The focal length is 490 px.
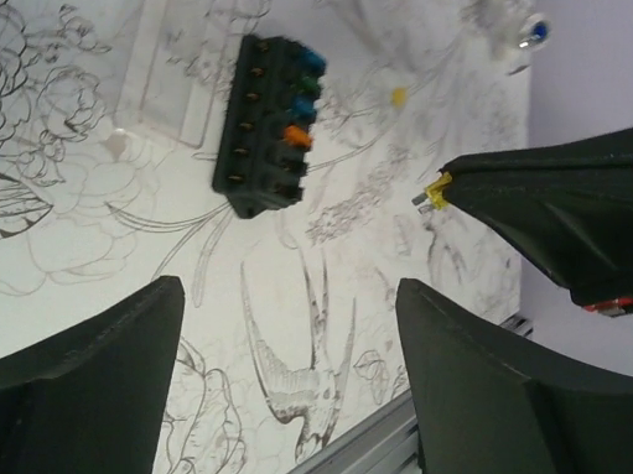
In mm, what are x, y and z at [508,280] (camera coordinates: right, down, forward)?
(275, 62, 708)

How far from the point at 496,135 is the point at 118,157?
51.8 cm

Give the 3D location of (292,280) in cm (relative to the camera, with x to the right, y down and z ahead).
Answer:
(-1.6, 2.9, 33.2)

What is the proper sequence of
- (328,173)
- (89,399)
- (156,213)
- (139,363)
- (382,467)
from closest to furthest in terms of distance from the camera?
(89,399) → (139,363) → (156,213) → (328,173) → (382,467)

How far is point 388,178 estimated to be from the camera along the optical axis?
1.377 feet

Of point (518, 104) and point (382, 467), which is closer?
point (382, 467)

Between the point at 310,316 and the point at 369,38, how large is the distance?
22.0cm

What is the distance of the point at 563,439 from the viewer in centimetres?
6.1

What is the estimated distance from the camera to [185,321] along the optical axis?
263 millimetres

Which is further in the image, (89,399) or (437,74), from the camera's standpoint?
(437,74)

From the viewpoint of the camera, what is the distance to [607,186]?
7.10 inches

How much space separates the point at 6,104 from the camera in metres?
0.185

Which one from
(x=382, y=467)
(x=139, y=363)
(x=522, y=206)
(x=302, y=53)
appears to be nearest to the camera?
(x=139, y=363)

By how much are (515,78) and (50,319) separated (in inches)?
25.59

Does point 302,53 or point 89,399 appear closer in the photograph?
point 89,399

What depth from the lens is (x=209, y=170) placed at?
0.878 ft

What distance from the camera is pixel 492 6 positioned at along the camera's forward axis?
545mm

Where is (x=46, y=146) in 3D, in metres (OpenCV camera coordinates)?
(-0.114, -0.038, 0.198)

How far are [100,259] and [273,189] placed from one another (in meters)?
0.097

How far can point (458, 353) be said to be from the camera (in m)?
0.097

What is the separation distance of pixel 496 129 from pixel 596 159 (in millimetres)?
462

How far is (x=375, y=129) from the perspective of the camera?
399 millimetres

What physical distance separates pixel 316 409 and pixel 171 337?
0.253 metres
